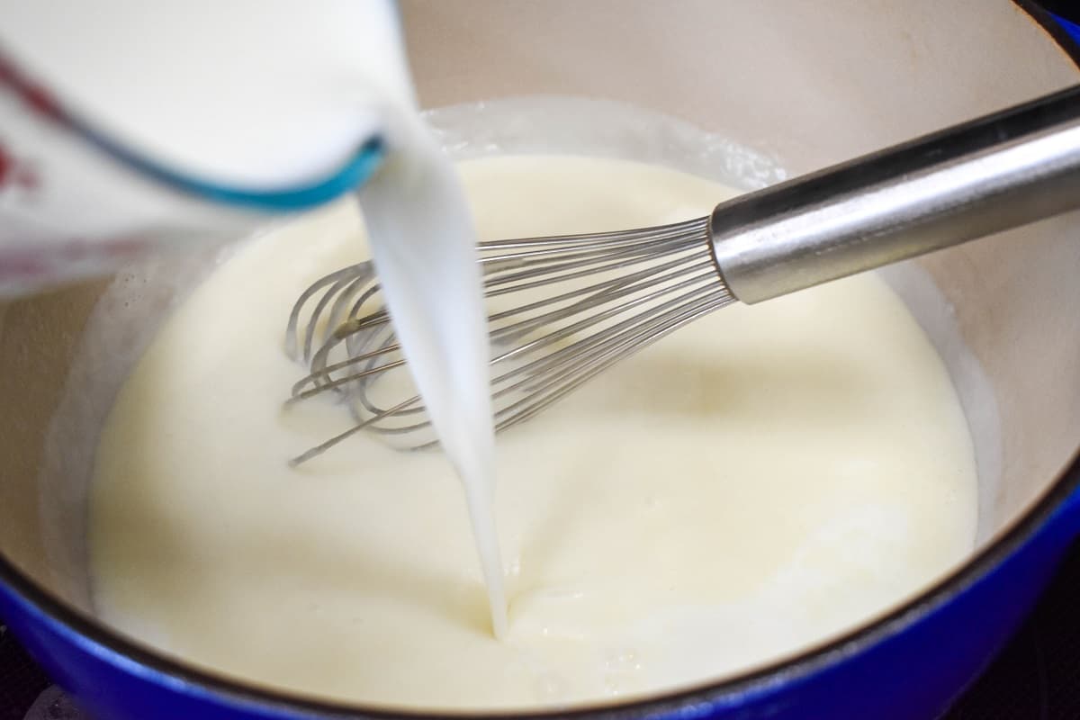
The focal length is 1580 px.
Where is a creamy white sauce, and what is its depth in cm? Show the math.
Position in the image: (582, 508)
Edges: (96, 514), (971, 455)
Apparent size = √((971 − 96)² + (514 − 455)²) = 877 px
Actual size ≈ 21.7 cm
Depth = focal length × actual size ÷ apparent size = 1580 × 21.7 ÷ 877 = 39.1 cm
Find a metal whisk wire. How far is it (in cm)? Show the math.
Position in the image: (526, 322)
Edges: (292, 386), (717, 274)
Apparent size = √((717 − 292)² + (386 − 274)²) = 440 px
Actual size ≈ 11.4 cm
Depth = focal length × actual size ÷ apparent size = 1580 × 11.4 ÷ 440 = 40.9 cm
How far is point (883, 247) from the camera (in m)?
0.338
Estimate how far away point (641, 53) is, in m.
0.481
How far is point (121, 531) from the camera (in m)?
0.398
